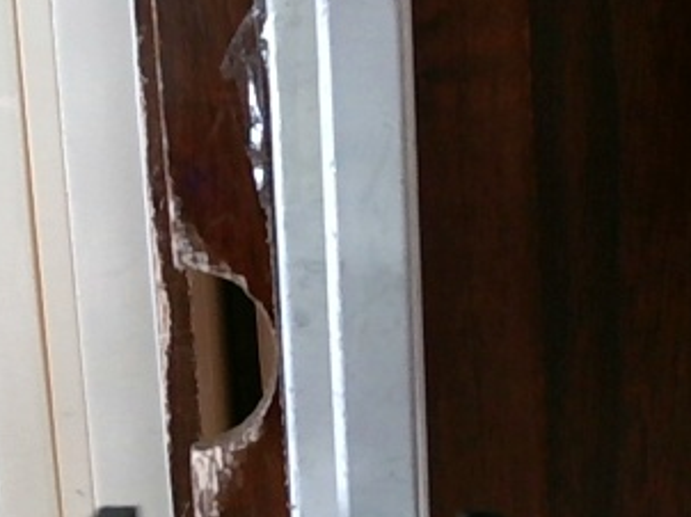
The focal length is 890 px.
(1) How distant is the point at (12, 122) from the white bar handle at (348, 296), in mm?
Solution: 185 millimeters
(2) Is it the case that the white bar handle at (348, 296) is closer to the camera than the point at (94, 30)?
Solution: yep
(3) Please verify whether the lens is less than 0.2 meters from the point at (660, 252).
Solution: nope
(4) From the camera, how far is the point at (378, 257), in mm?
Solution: 163 millimeters
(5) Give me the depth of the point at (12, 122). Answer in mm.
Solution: 299 millimeters
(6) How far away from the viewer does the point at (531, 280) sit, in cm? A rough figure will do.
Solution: 20 centimeters
